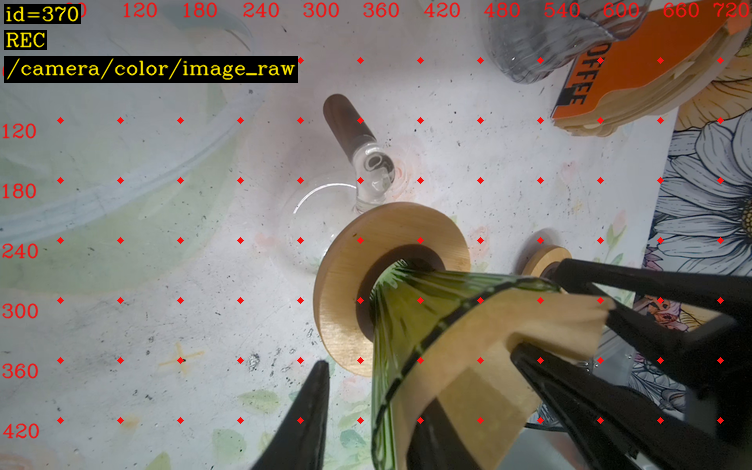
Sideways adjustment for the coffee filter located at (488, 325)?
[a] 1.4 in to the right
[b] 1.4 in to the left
[a]
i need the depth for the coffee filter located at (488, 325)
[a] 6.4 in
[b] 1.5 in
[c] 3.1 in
[c]
